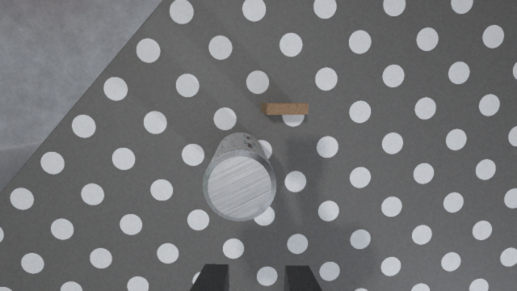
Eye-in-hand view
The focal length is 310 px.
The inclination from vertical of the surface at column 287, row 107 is 88 deg.
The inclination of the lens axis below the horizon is 81 deg.
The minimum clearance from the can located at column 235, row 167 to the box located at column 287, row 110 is 2.8 centimeters.
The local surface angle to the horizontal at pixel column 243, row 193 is 0 deg.
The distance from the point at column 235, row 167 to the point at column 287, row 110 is 8.1 centimeters.
